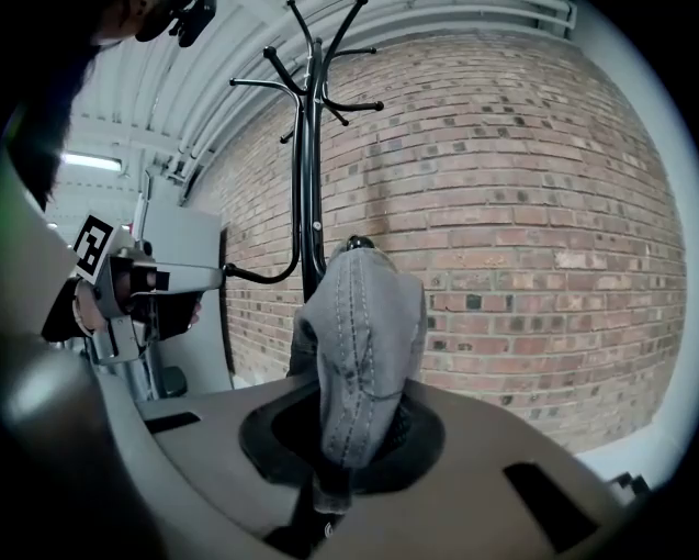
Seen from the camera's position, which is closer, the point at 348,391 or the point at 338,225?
the point at 348,391

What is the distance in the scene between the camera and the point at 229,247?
968 millimetres

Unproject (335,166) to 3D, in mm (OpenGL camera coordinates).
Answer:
(-56, 447, -576)

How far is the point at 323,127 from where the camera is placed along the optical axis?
24.04 inches

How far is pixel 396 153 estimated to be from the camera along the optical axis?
467 millimetres

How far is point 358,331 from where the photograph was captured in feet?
0.227

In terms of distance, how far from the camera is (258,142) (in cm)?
86.8

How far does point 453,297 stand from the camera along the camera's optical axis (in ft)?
1.334

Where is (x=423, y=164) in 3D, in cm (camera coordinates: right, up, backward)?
(22.9, 36.3, -43.2)

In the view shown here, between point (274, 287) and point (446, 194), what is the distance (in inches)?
30.09

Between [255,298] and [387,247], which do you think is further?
[255,298]

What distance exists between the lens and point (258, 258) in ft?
2.623

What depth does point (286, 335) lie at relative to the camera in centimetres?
71.2

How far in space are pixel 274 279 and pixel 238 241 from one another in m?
0.923

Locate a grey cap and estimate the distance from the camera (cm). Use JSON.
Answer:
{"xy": [365, 329], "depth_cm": 6.9}

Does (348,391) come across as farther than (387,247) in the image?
No

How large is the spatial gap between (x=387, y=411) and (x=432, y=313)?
43.7cm

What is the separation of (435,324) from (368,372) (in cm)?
44.4
